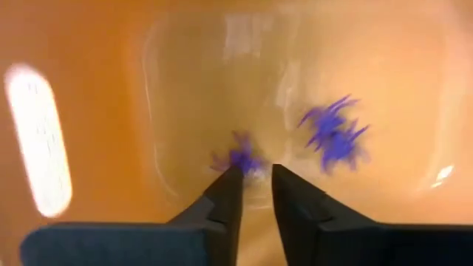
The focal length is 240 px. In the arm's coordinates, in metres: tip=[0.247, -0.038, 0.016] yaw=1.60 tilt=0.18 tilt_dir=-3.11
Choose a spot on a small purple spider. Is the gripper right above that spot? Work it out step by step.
Small purple spider: pixel (327, 119)
Going straight down, the gripper lands at: (256, 163)
Gap right in the image: about 0.038 m
Gap up in the image: about 0.024 m
Image right, in the arm's axes = (cos(yaw), sin(yaw)) = (cos(1.60), sin(1.60)) = (-0.029, 1.000)
Image up, in the arm's axes = (-sin(yaw), cos(yaw)) = (-1.000, -0.029)
Move = gap right * image right + gap up * image up = 0.038 * (-0.029, 1.000) + 0.024 * (-1.000, -0.029) = (-0.025, 0.037) m
Goal = tip + move = (0.247, -0.038) + (-0.025, 0.037) = (0.222, -0.001) m
Length of the move = sqrt((-0.025)^2 + 0.037^2) = 0.045 m
Lined up (within 0.02 m)? 0.045 >= 0.02, so no
